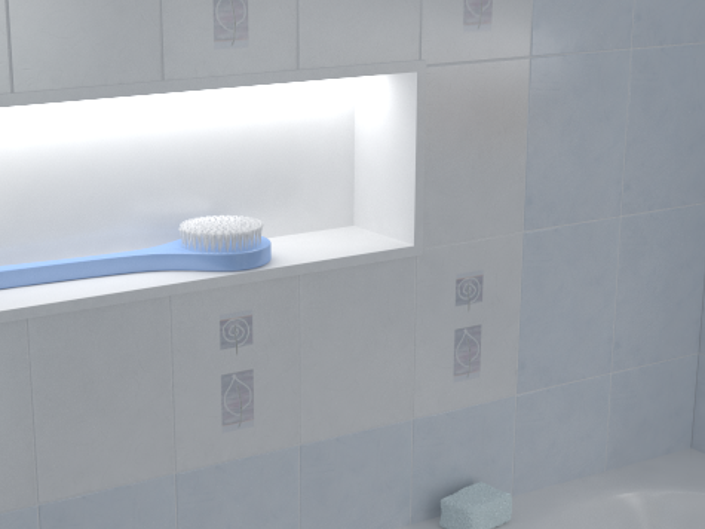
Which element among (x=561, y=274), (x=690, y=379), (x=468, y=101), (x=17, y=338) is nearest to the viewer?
(x=17, y=338)

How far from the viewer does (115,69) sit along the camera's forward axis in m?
2.04

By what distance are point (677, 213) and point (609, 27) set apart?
446 millimetres

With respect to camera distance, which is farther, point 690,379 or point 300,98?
point 690,379

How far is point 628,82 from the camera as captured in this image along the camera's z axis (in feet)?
8.71

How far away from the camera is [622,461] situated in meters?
2.88

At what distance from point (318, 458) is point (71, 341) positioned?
562mm

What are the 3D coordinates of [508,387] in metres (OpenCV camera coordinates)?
(0.31, 0.24, 2.65)

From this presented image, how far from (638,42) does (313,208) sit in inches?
28.2

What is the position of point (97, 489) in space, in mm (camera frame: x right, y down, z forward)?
(-429, 379, 2182)

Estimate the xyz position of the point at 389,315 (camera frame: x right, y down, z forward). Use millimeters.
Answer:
(67, 95, 2448)

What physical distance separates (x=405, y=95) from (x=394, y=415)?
0.60 metres

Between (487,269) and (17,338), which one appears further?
(487,269)

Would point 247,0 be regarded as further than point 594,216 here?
No

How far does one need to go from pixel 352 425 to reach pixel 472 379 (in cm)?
28

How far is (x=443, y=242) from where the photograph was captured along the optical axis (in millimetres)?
2482

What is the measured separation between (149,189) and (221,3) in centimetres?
39

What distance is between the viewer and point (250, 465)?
7.70 feet

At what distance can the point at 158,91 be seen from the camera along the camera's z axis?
2086mm

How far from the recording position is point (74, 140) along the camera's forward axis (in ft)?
7.33

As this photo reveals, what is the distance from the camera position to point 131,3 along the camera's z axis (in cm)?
204

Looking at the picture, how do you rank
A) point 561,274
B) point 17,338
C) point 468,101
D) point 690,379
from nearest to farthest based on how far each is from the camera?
point 17,338 → point 468,101 → point 561,274 → point 690,379

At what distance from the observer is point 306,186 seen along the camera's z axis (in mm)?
2517
